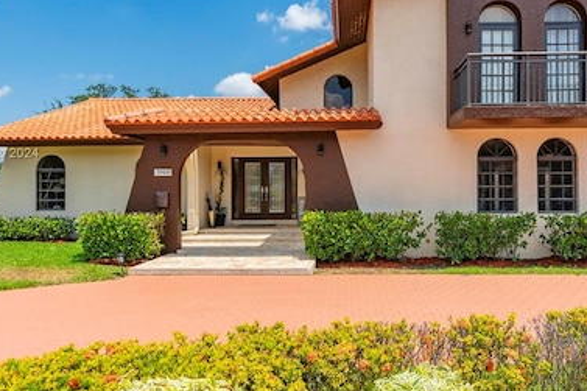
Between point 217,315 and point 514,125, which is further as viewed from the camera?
point 514,125

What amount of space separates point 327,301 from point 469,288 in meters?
2.87

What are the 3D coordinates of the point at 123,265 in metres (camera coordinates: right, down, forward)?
(-4.01, 1.63, 10.84)

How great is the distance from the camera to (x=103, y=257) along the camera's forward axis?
11.4m

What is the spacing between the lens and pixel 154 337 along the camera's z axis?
20.5 ft

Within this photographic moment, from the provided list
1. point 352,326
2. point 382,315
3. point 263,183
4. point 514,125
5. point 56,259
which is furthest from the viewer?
point 263,183

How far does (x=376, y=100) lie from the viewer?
10701mm

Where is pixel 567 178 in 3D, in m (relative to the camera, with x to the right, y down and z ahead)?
(7.29, -0.45, 10.41)

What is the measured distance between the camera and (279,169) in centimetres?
1932

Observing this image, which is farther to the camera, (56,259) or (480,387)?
(56,259)

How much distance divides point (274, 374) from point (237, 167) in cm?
1686

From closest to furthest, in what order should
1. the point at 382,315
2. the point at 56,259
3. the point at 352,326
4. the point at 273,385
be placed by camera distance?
1. the point at 273,385
2. the point at 352,326
3. the point at 382,315
4. the point at 56,259

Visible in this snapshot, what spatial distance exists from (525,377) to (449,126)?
27.1 feet

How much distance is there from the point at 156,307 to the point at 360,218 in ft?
16.4

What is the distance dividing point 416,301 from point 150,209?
301 inches

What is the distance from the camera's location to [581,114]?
8.74 meters

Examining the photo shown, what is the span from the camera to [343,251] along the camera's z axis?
10.5 metres

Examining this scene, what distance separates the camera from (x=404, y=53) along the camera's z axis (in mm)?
10414

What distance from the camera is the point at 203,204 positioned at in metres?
18.0

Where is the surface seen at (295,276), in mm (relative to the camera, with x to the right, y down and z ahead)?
(90, 1767, 9635)

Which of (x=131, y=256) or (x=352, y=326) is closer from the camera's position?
(x=352, y=326)

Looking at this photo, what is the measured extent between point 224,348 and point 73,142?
546 inches

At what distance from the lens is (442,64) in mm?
10324
